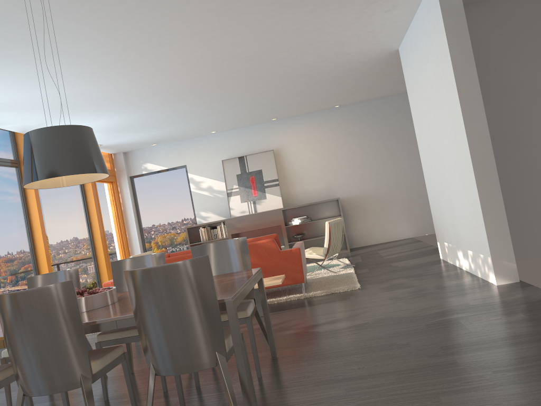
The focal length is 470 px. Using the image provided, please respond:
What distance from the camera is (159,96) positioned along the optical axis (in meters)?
7.05

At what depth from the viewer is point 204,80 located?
666cm

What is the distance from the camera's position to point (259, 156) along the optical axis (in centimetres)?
1054

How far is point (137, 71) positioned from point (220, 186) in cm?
516

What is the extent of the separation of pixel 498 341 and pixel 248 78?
509 centimetres

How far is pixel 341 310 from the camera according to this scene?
4.82 meters

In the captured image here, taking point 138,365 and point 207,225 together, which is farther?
point 207,225

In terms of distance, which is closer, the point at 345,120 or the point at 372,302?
the point at 372,302

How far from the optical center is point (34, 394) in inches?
99.6

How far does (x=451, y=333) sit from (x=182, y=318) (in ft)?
6.93

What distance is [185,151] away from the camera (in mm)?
10883

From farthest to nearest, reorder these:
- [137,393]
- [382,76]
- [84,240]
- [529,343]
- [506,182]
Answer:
[84,240]
[382,76]
[506,182]
[137,393]
[529,343]

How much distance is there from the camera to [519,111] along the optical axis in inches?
220

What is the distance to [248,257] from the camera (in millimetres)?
3778

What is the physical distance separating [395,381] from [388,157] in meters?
8.06

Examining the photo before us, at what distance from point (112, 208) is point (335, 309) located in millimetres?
7172

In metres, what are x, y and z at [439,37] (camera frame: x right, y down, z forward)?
(1.77, -1.70, 4.92)

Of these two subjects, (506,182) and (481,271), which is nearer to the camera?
(481,271)

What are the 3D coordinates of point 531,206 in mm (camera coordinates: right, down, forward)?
(3108, 96, 5574)

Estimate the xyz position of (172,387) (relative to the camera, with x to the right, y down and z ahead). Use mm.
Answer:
(-716, 1379, 3422)

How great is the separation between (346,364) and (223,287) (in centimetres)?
103

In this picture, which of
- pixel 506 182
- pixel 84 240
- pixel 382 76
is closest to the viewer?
pixel 506 182

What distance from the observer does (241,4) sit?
4.52m
